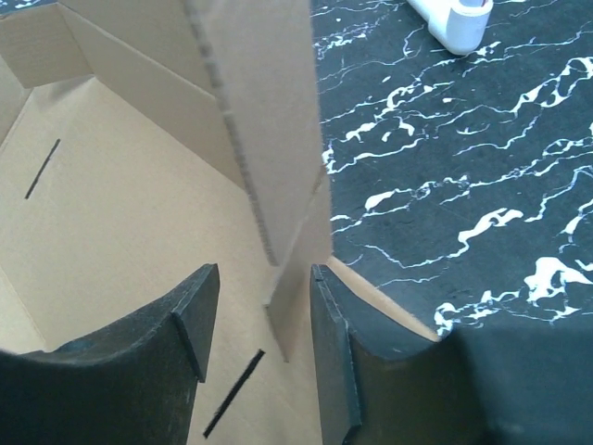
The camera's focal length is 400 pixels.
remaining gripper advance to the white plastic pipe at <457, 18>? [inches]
10.8 inches or so.

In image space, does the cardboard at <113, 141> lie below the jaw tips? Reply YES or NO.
NO.

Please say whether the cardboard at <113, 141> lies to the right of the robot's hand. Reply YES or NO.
NO

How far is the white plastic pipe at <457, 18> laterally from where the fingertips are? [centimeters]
Around 16.3 centimeters right.

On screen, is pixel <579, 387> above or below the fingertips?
In the 2D image, pixel <579, 387> is below the fingertips.

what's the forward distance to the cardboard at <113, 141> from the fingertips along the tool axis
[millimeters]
Something like 162 millimeters.

